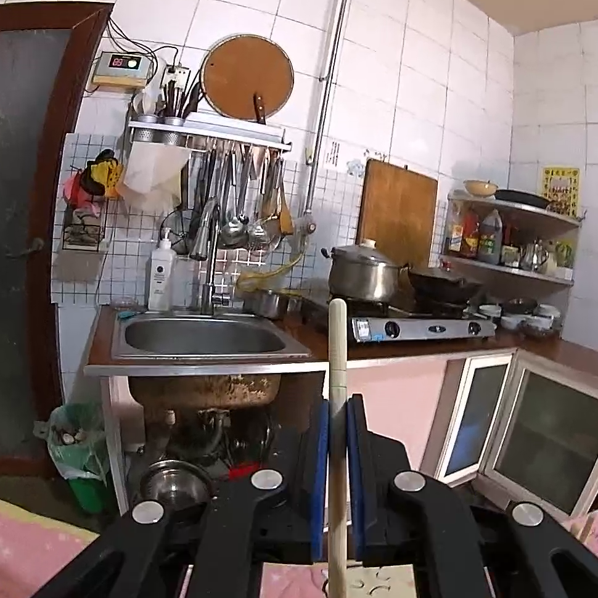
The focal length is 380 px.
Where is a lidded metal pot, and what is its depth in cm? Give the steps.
Position in the image: (360, 271)
Endpoints: (330, 272), (398, 279)
Size in the image = √((398 − 330)² + (279 − 272)²) = 68 px
True size ≈ 23.0 cm
Distance from the camera = focal length × true size / size in the image = 380 × 23.0 / 68 = 128.5 cm
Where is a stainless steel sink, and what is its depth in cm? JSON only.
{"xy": [206, 338], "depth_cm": 104.2}
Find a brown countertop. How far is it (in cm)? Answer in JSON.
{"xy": [552, 354], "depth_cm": 142.9}
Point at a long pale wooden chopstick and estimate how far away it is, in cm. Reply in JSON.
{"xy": [336, 444], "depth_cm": 11.0}
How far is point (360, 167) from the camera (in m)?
1.568
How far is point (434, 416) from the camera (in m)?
1.406
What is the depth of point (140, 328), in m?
1.010
